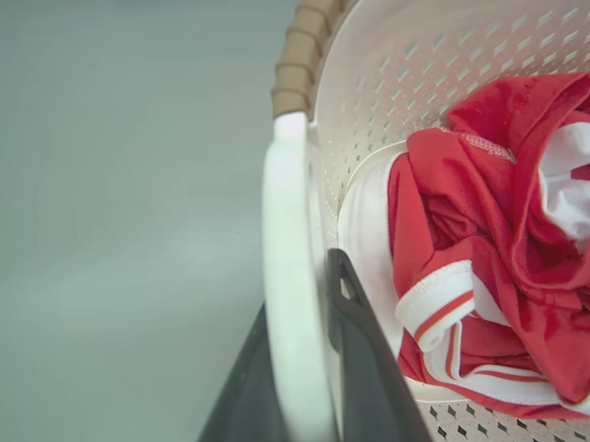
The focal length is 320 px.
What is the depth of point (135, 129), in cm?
34.7
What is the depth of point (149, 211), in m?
0.330
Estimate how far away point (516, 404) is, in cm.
16.3
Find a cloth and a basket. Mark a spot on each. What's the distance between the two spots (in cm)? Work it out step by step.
Cloth: pixel (539, 264), depth ≈ 15.2 cm
Basket: pixel (386, 59), depth ≈ 14.5 cm
Difference across the image ≈ 12.1 cm
Depth difference = 15.2 - 14.5 = 0.7 cm
Straight-line distance = √(difference across the image² + depth difference²) = √(12.1² + 0.7²) = 12.1 cm
